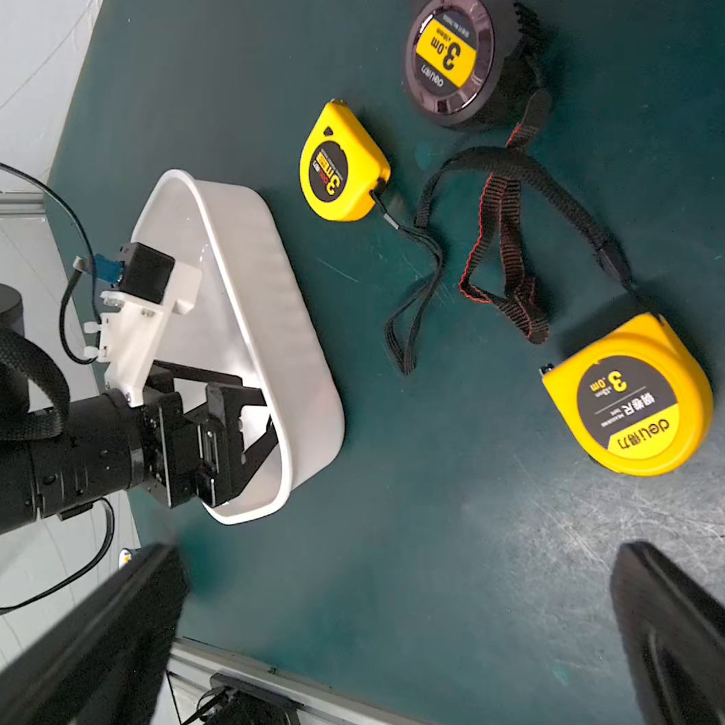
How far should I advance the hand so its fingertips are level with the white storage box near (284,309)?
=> Roughly 23.5 centimeters ahead of the tips.
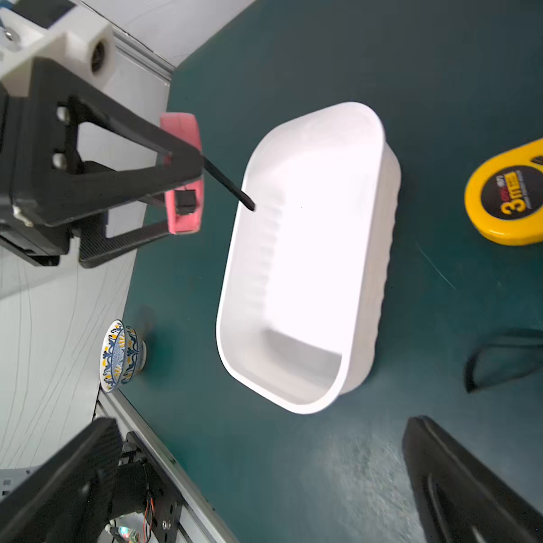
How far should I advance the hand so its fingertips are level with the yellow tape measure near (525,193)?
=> Roughly 13.4 centimeters ahead of the tips.
